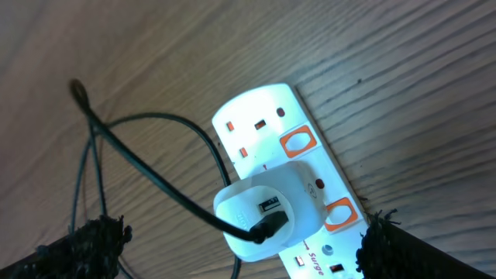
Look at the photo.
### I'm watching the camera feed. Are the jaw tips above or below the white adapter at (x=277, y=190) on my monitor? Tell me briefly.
The jaw tips appear below the white adapter at (x=277, y=190) in the image.

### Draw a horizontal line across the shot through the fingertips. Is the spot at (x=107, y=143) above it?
Yes.

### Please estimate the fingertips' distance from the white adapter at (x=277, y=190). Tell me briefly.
Distance from the claw tips to the white adapter at (x=277, y=190) is estimated at 5.2 centimeters.

